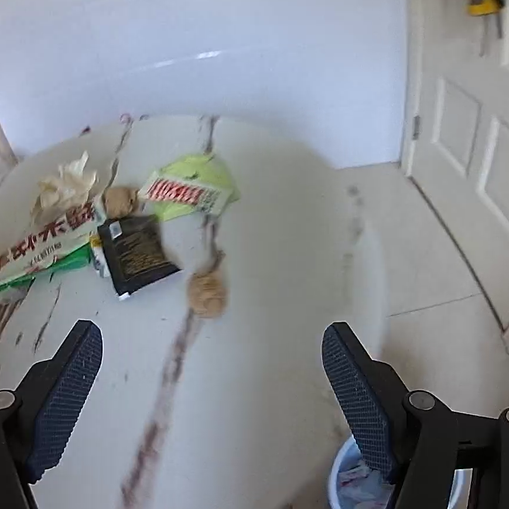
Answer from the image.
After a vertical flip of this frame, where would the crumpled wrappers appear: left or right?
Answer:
left
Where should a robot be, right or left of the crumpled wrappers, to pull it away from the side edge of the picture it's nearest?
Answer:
right
